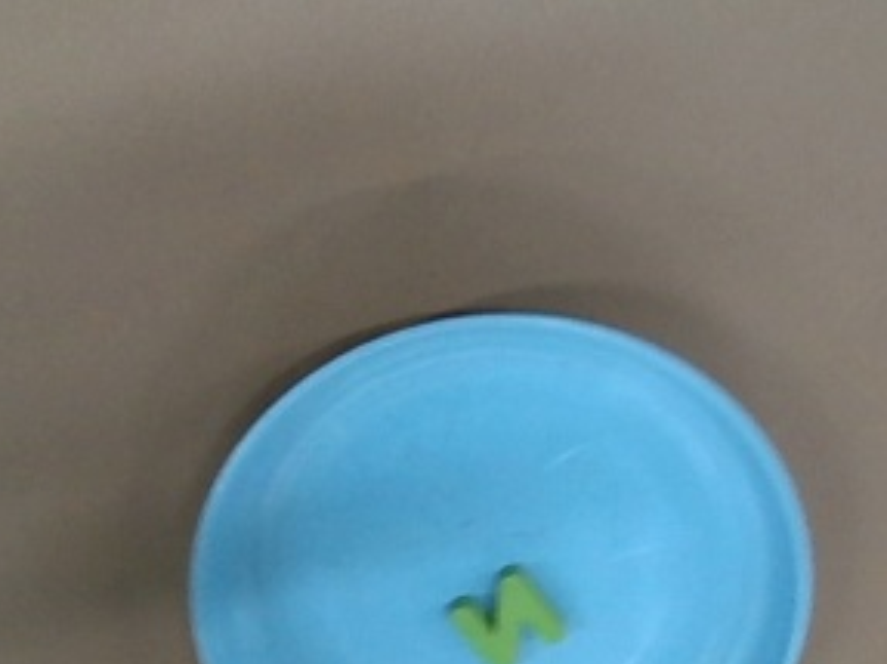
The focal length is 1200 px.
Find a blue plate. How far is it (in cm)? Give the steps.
Pixel: (502, 554)
Edge pixels: (193, 583), (811, 583)
Size in pixels = 811 - 193 = 618 px
Physical size ≈ 19.5 cm
Depth = focal length * physical size / size in pixels = 1200 * 19.5 / 618 = 37.9 cm
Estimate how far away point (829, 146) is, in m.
0.35
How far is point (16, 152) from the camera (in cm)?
34.9
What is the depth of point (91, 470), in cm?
39.0
